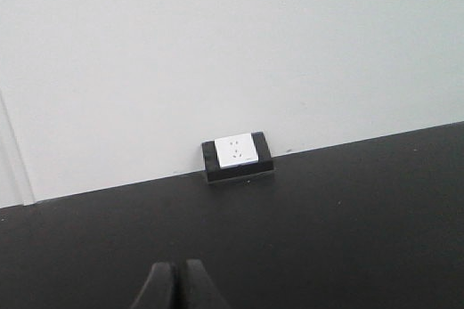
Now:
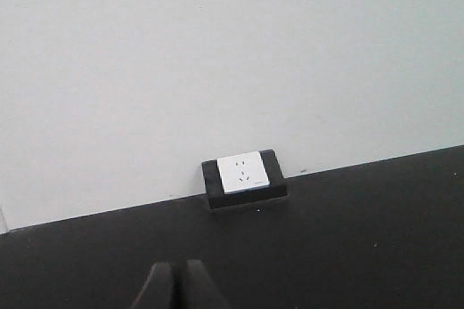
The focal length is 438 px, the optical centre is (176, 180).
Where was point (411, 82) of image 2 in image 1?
[380, 73]
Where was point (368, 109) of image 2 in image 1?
[344, 96]
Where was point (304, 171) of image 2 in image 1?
[289, 151]
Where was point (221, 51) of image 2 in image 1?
[217, 47]
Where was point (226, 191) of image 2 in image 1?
[222, 166]
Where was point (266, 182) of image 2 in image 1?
[256, 159]
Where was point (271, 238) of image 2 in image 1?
[257, 200]
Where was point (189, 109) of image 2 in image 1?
[190, 96]
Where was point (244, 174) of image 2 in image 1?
[237, 151]
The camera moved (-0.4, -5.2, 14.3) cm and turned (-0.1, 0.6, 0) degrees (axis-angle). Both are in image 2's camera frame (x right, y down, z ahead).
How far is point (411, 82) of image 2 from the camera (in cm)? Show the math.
Match in image 1: (380, 73)
Lens distortion: small
With the camera's turn undone = (380, 73) rotated by (0.1, -0.6, 0) degrees = (375, 73)
Disparity in x = 375 - 411 = -36 px
Pixels from centre = 375 - 176 = 199 px
Depth = (focal length × move right - pixels from centre × move ahead) / disparity = (438 × (-0.4) - 199 × 14.3) / (-36) = (-175.2 - 2845.7) / (-36) = -3020.9 / (-36) = 83.9 cm
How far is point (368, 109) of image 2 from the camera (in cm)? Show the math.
Match in image 1: (344, 96)
Lens distortion: small
With the camera's turn undone = (344, 96) rotated by (0.1, -0.6, 0) degrees = (339, 96)
Disparity in x = 339 - 368 = -29 px
Pixels from centre = 339 - 176 = 163 px
Depth = (focal length × move right - pixels from centre × move ahead) / disparity = (438 × (-0.4) - 163 × 14.3) / (-29) = (-175.2 - 2330.9) / (-29) = -2506.1 / (-29) = 86.4 cm
